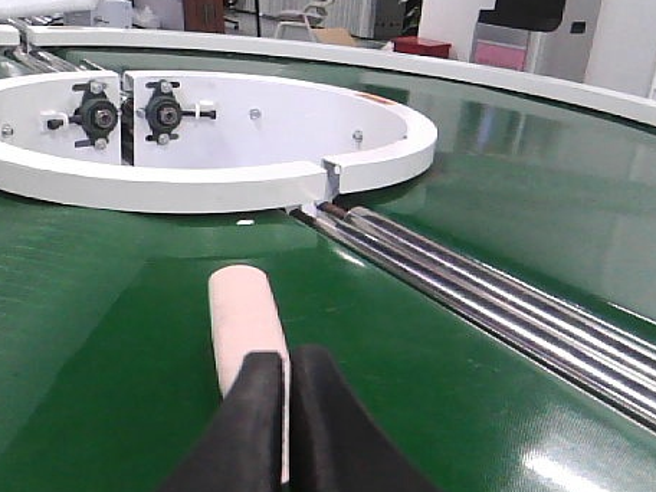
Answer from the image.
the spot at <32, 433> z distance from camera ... 37.1 cm.
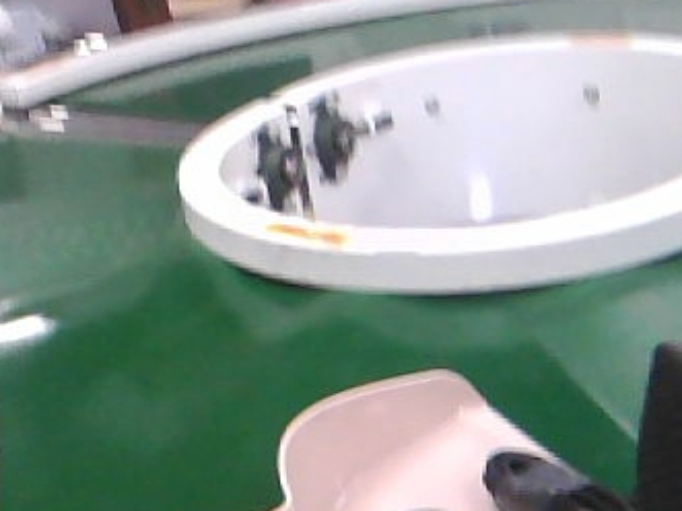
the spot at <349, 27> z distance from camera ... 172.0 cm.
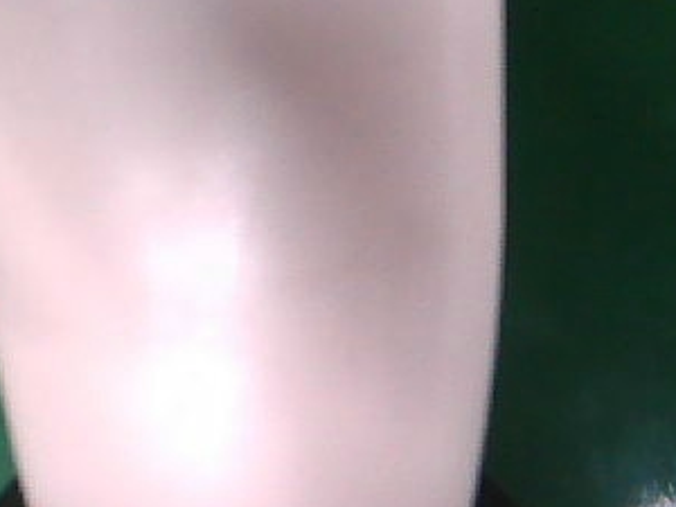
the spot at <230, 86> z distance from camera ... 7.2 cm.
